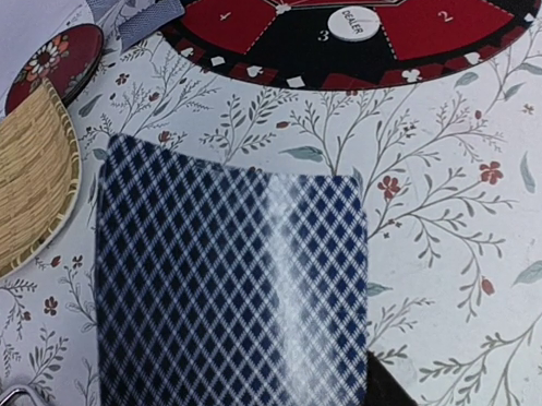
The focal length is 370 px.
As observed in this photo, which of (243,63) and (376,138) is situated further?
(243,63)

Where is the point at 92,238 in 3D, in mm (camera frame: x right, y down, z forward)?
(-145, 30, 278)

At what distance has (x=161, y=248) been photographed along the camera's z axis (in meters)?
0.066

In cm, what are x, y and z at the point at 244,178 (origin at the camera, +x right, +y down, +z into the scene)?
(-0.5, -0.5, 7.6)

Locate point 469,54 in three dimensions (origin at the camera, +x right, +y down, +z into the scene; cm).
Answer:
(16.6, -12.1, 26.2)

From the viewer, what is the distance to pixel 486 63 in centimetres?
25.5

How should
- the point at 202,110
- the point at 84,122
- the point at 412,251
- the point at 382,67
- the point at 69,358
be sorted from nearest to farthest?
1. the point at 412,251
2. the point at 69,358
3. the point at 382,67
4. the point at 202,110
5. the point at 84,122

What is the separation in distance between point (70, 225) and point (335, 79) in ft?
0.836

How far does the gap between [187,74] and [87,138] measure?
4.54 inches

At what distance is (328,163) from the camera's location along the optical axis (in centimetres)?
25.4

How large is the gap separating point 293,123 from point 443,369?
19.7 cm

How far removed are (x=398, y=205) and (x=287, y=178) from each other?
169 millimetres

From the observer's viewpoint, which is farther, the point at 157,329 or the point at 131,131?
the point at 131,131

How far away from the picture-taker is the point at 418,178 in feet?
0.766

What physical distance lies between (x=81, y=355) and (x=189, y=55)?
28.3cm

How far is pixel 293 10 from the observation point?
1.079 ft

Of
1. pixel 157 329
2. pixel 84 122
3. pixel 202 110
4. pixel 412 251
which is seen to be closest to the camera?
pixel 157 329

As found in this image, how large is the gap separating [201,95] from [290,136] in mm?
96

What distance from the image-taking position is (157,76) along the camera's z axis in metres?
0.337

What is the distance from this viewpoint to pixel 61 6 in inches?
17.53

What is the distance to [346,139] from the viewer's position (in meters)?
0.259

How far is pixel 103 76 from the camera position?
0.362 m

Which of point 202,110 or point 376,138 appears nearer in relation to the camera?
point 376,138
